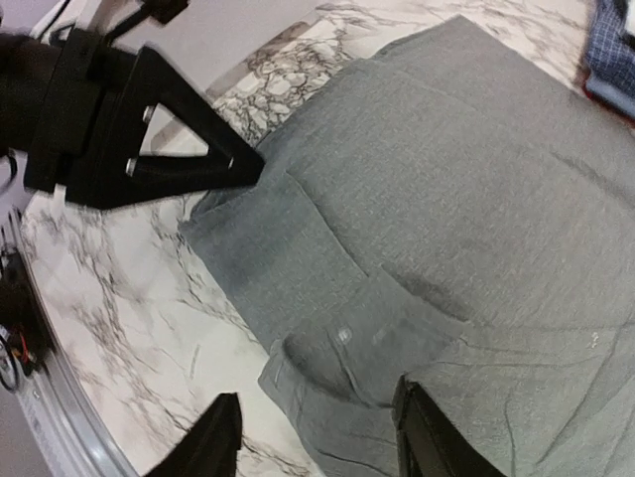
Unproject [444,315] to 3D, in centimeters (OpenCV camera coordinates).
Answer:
(8.7, 5.1, 20.4)

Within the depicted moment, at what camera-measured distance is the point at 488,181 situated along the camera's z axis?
230mm

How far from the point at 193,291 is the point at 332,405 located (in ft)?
0.47

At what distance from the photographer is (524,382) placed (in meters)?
0.17

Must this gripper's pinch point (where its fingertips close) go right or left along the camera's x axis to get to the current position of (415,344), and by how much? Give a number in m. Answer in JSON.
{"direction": "right", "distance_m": 0.066}

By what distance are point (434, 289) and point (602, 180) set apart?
17.1cm

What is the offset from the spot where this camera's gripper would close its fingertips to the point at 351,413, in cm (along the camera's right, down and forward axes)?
(2.6, 6.1, 10.3)

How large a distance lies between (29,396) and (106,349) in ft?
0.56

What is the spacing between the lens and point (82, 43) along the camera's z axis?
90mm

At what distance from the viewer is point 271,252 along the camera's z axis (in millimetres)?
256

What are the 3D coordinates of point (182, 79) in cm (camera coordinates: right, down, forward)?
(-5.0, -6.2, 11.9)

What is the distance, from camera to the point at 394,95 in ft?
0.93

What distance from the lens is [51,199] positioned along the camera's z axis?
396mm

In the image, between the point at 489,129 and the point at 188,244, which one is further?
the point at 188,244

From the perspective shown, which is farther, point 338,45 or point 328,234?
point 338,45

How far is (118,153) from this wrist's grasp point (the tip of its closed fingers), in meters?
0.11

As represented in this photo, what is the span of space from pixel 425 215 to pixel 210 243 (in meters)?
0.17

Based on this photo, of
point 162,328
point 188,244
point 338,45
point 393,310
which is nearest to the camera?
point 393,310

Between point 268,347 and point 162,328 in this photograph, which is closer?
point 268,347

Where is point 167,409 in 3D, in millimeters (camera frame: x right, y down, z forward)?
(-114, 139, 234)

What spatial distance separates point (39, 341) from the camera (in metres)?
0.29

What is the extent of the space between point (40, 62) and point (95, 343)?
0.890 feet

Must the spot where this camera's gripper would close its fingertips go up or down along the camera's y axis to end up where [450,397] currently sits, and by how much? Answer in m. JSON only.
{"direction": "down", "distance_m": 0.048}

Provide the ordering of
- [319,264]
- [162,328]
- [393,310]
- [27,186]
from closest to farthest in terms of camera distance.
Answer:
1. [27,186]
2. [393,310]
3. [319,264]
4. [162,328]

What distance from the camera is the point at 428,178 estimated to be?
0.804 feet

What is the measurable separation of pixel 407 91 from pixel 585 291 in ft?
0.72

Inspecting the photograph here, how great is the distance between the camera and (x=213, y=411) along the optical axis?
0.08 meters
